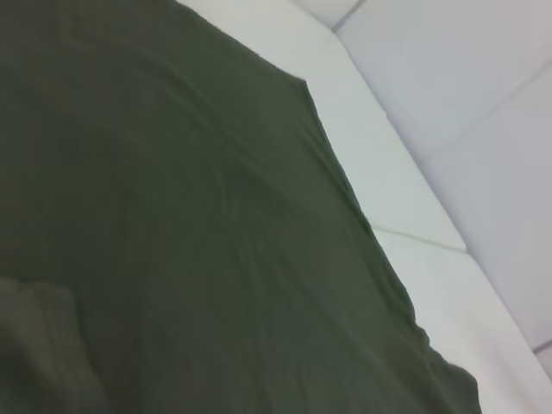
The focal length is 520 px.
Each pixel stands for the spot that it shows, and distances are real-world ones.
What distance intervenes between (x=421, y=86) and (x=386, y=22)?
0.17 metres

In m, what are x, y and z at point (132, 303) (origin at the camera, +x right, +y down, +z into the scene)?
(-0.082, 0.056, 0.316)

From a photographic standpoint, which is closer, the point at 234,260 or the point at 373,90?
the point at 234,260

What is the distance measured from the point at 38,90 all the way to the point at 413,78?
2.656 feet

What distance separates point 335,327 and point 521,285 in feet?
1.68

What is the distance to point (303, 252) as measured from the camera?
49.4cm

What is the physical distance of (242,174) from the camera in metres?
0.50

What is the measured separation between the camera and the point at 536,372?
76.9 cm

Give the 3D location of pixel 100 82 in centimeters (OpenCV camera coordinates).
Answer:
(-13.6, -10.3, 42.6)

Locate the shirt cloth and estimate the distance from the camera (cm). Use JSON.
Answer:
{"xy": [173, 216], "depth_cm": 39.2}

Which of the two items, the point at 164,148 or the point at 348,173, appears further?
the point at 348,173

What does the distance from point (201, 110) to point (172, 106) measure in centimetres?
4.0

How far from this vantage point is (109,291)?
0.31 m

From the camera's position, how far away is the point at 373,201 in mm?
719

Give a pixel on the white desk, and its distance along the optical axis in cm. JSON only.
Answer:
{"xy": [379, 155], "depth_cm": 86.5}

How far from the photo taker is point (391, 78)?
106.2 centimetres

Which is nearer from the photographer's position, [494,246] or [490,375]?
[490,375]

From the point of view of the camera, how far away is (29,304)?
25.7 centimetres

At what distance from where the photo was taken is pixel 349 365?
440 mm
